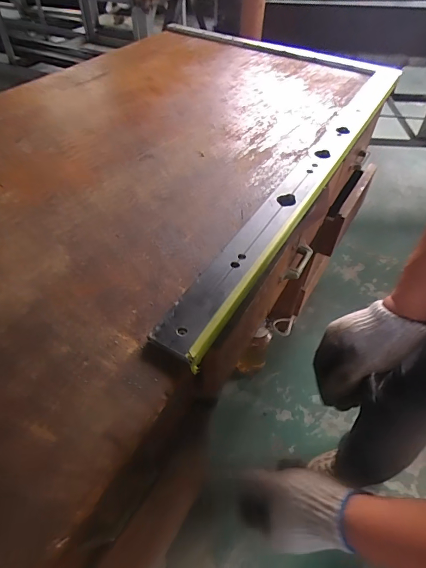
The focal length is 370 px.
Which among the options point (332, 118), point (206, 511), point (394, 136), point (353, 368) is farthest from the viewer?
point (394, 136)

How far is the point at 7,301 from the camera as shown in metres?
0.370

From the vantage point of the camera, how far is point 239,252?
1.364 ft

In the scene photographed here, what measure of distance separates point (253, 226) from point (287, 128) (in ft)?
0.976

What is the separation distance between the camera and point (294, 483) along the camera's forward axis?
15.25 inches

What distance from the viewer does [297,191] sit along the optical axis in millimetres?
505

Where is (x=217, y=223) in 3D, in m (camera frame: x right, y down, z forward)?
(0.005, -0.076, 0.471)

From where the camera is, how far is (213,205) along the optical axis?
49.7cm

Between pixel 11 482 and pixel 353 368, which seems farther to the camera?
pixel 353 368

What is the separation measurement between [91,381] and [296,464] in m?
0.853

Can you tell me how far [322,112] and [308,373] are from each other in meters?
0.752

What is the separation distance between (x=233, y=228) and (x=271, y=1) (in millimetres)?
1419

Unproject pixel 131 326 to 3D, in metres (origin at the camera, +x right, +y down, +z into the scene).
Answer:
(-0.078, 0.041, 0.355)

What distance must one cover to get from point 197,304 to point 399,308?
0.738ft

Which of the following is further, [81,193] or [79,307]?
[81,193]

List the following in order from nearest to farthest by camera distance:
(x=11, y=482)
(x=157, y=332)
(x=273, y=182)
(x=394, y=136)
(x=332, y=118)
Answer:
(x=11, y=482)
(x=157, y=332)
(x=273, y=182)
(x=332, y=118)
(x=394, y=136)

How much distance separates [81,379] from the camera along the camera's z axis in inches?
12.43

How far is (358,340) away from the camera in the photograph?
0.425 meters

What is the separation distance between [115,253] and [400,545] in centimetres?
38.0

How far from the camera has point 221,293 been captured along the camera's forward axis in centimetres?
37.2

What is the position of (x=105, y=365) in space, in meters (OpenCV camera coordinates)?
(-0.093, 0.071, 0.324)

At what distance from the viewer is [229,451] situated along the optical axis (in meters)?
1.000

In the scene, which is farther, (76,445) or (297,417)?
(297,417)
